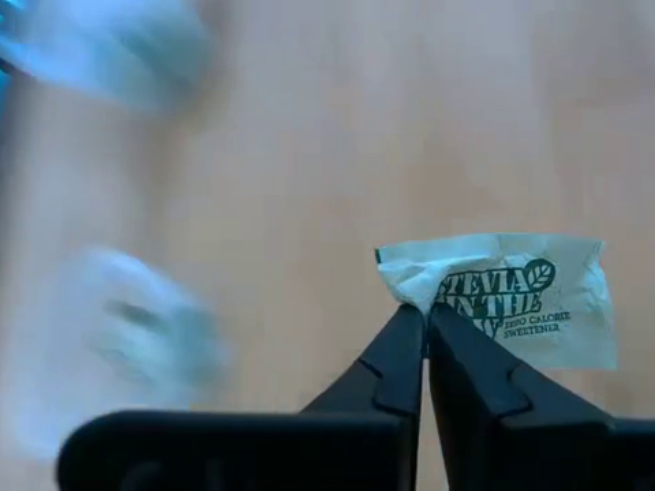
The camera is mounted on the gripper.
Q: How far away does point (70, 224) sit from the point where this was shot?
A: I'd say 334 mm.
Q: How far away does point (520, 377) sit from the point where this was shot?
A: I'd say 66 mm.
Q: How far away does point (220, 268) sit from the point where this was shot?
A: I'd say 258 mm.
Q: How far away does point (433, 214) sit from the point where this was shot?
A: I'd say 205 mm.
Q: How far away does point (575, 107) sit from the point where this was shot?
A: I'd say 186 mm.
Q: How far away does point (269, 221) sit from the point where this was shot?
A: I'd say 251 mm.
